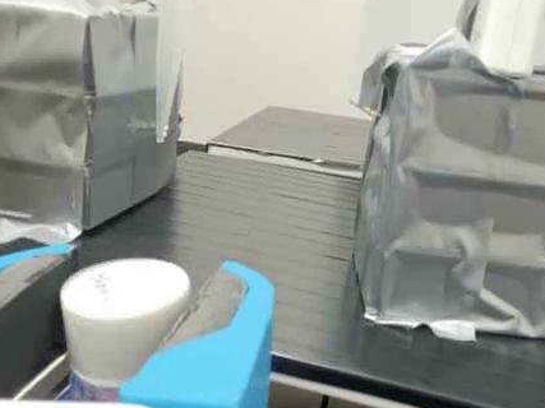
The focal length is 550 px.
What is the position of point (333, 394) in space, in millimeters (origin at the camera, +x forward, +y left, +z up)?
(211, -24, -74)

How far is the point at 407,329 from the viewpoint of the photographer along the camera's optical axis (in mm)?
241

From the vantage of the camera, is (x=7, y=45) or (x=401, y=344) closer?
(x=401, y=344)

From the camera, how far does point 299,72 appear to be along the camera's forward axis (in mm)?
886

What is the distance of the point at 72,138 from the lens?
288mm

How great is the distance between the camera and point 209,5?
0.897 meters

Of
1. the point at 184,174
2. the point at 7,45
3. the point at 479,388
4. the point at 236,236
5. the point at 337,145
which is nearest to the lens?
the point at 479,388

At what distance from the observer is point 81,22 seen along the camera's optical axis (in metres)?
0.271

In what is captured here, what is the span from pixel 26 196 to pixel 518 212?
245mm

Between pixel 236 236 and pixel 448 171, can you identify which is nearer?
pixel 448 171

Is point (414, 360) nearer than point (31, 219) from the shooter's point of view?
Yes

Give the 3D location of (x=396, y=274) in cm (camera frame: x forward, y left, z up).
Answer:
(23.8, -5.4, -3.1)

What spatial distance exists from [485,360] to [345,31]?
2.318 ft

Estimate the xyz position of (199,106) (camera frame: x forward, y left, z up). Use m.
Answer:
(0.950, 0.121, 0.164)

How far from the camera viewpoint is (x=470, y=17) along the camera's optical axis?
25.6cm

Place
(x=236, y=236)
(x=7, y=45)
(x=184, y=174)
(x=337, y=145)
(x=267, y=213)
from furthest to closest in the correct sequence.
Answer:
(x=337, y=145) → (x=184, y=174) → (x=267, y=213) → (x=236, y=236) → (x=7, y=45)

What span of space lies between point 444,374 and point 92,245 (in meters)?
0.187

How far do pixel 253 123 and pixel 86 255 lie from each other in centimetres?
35.4

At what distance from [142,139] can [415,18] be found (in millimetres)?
226

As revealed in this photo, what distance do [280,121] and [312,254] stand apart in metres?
0.348

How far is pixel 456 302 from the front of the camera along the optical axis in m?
0.240

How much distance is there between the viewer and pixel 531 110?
211 millimetres

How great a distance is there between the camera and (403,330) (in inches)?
9.45
